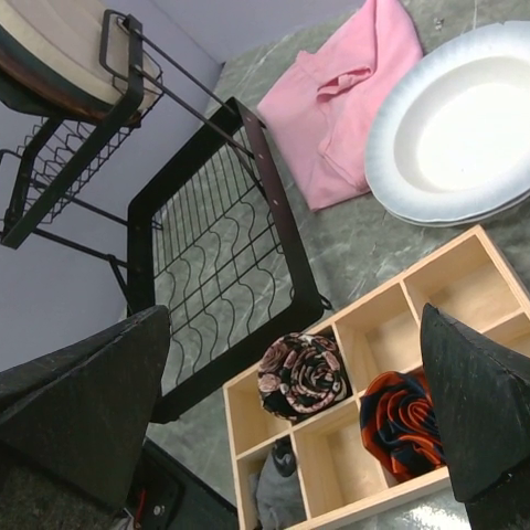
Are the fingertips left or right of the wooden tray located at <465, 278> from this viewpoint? Left
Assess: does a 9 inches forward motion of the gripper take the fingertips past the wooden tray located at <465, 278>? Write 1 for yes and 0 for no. 1
